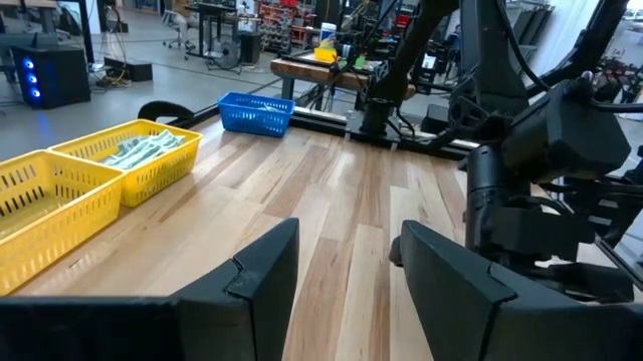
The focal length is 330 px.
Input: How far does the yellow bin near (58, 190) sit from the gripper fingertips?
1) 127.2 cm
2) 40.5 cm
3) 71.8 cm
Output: 2
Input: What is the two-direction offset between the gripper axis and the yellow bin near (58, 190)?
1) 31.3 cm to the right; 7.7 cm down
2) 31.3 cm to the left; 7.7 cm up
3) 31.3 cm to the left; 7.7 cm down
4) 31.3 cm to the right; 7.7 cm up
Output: 3
